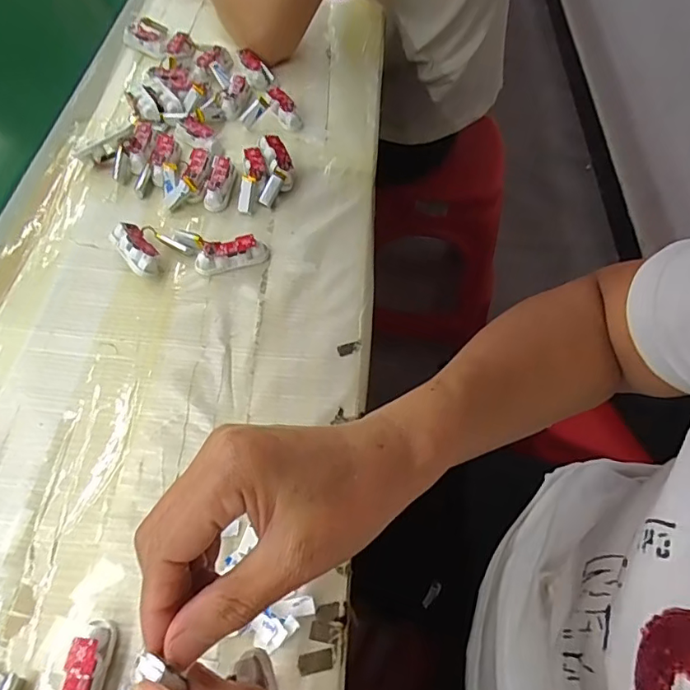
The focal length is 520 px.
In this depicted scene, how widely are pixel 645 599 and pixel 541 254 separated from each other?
128.1cm

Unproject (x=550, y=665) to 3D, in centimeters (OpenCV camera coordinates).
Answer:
(13.0, 20.2, 32.7)

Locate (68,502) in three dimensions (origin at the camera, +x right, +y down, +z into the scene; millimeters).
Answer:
(-182, 104, 341)

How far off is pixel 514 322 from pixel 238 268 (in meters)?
0.245

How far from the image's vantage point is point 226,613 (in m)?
0.197

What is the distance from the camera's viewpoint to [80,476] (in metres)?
0.351

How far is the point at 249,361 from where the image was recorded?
400 mm

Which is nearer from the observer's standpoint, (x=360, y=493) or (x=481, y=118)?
(x=360, y=493)

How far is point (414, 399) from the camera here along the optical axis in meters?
0.271

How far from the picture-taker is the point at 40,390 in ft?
1.256

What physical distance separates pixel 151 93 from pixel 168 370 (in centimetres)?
33.5

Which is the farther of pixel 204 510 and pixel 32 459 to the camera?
pixel 32 459

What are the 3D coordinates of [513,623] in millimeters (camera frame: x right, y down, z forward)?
(117, 194, 361)

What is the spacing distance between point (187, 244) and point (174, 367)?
0.119m

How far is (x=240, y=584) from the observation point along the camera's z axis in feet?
0.660

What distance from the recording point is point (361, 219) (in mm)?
480

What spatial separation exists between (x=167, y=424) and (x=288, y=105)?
365 mm

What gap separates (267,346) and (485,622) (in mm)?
270

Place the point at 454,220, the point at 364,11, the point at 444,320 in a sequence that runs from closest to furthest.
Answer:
the point at 364,11, the point at 454,220, the point at 444,320

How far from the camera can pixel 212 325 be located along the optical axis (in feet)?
1.364

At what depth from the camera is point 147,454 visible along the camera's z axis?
0.359m

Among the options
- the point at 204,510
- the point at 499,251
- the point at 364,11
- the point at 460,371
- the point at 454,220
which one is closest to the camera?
the point at 204,510

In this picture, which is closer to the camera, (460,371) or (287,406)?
(460,371)
